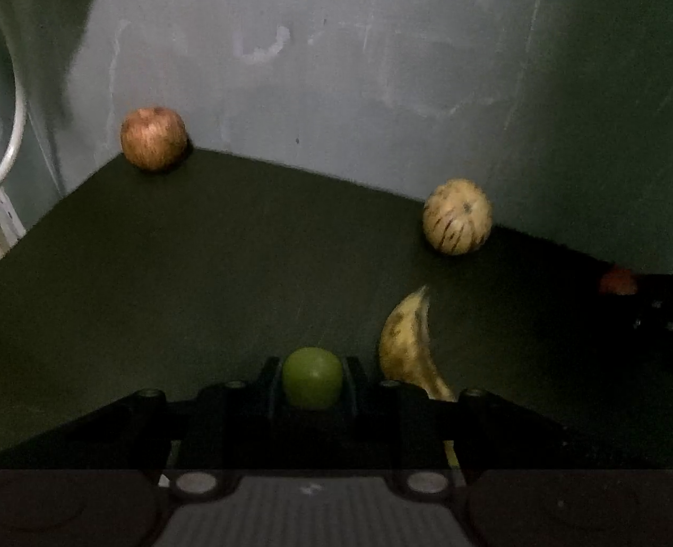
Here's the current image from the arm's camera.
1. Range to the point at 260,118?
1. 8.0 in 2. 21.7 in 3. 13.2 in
3. 13.2 in
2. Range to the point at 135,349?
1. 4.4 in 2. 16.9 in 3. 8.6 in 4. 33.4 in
3. 8.6 in
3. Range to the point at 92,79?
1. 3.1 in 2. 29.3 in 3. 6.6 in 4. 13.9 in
4. 13.9 in
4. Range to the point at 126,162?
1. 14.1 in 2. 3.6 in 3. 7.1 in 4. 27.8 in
1. 14.1 in
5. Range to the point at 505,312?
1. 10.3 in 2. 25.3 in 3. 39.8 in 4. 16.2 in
1. 10.3 in
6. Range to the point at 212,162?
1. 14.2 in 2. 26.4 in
1. 14.2 in
